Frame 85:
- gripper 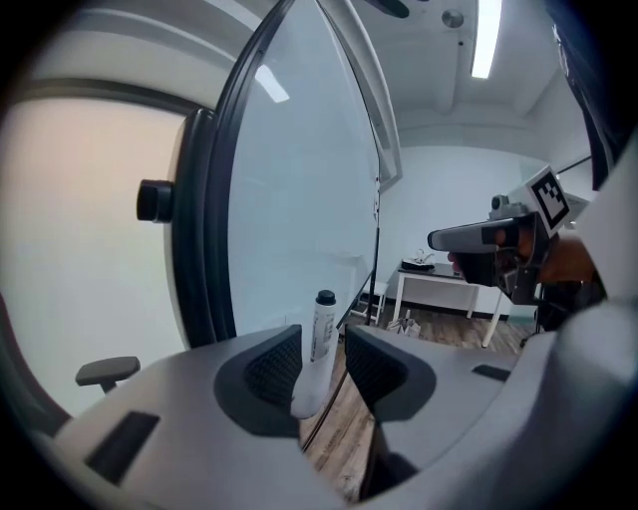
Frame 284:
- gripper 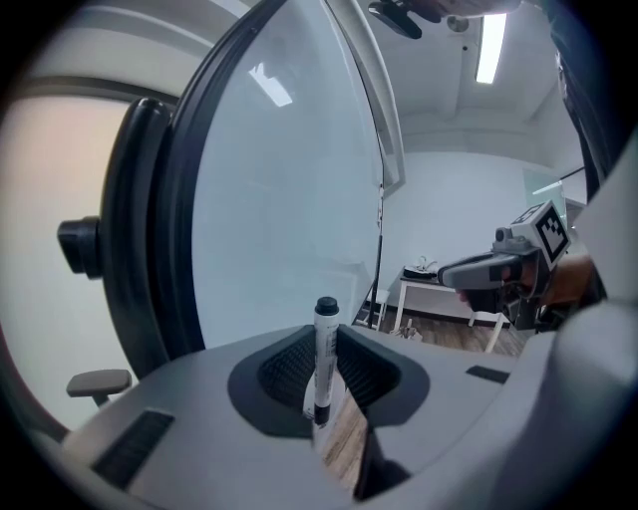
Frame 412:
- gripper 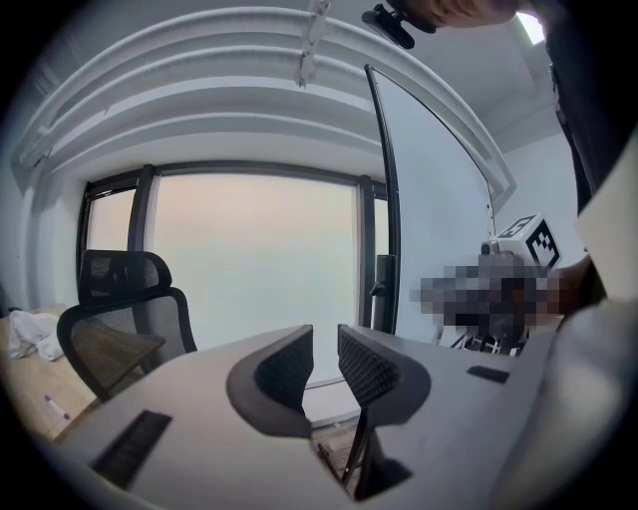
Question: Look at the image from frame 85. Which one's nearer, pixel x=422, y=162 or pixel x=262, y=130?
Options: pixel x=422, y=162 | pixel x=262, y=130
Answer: pixel x=262, y=130

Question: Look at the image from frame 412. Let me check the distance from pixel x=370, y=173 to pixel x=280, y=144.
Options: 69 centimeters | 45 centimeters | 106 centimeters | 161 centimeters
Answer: 69 centimeters

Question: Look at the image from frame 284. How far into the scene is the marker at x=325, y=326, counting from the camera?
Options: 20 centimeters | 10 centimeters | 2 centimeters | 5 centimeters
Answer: 10 centimeters

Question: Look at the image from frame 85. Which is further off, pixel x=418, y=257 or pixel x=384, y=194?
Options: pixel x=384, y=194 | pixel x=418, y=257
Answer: pixel x=384, y=194

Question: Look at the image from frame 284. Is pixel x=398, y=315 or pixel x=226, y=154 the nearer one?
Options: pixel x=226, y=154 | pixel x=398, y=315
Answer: pixel x=226, y=154

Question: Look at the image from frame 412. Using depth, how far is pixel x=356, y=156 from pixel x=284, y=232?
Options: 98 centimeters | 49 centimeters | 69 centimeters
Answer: 69 centimeters

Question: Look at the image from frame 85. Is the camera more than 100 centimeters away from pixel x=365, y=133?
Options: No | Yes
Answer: No

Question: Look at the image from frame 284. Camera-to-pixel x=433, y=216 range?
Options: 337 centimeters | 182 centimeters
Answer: 182 centimeters

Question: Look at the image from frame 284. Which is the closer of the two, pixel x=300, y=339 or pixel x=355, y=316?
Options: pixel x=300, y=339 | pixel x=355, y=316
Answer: pixel x=300, y=339

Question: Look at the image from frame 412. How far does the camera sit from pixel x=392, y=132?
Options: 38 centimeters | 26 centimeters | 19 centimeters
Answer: 26 centimeters

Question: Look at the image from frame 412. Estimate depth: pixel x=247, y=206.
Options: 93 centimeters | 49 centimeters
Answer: 93 centimeters

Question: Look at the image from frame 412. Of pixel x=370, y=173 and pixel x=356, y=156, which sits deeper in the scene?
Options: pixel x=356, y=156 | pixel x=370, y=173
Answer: pixel x=370, y=173

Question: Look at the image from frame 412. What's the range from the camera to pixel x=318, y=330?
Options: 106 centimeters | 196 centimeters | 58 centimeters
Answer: 106 centimeters

